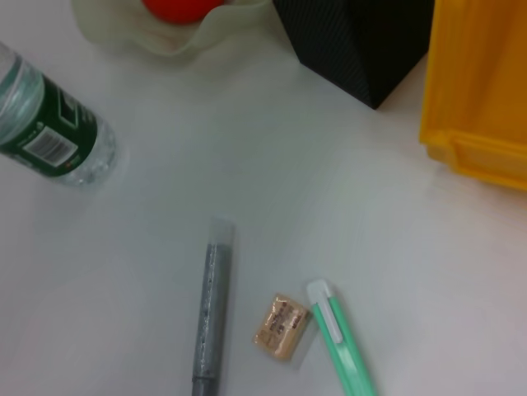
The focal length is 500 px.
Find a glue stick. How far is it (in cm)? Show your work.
Location: (210, 309)
Edges: (200, 306), (227, 309)
Span in pixels = √((227 − 200)² + (309 − 306)²) = 27 px
Real span ≈ 1.7 cm
Depth = focal length × real span ÷ span in pixels = 500 × 1.7 ÷ 27 = 31.5 cm
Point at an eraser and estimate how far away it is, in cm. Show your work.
Location: (282, 326)
Edges: (269, 354), (295, 302)
Span in pixels = √((295 − 269)² + (354 − 302)²) = 58 px
Real span ≈ 3.3 cm
Depth = focal length × real span ÷ span in pixels = 500 × 3.3 ÷ 58 = 28.4 cm
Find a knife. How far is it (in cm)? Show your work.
Location: (342, 347)
Edges: (326, 345), (352, 335)
Span in pixels = √((352 − 326)² + (345 − 335)²) = 28 px
Real span ≈ 1.5 cm
Depth = focal length × real span ÷ span in pixels = 500 × 1.5 ÷ 28 = 26.8 cm
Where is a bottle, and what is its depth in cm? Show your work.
Location: (49, 124)
Edges: (14, 160), (66, 93)
Span in pixels = √((66 − 14)² + (160 − 93)²) = 85 px
Real span ≈ 5.5 cm
Depth = focal length × real span ÷ span in pixels = 500 × 5.5 ÷ 85 = 32.4 cm
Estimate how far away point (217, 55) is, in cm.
38.7
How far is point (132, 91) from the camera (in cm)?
40.3
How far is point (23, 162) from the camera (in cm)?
33.5
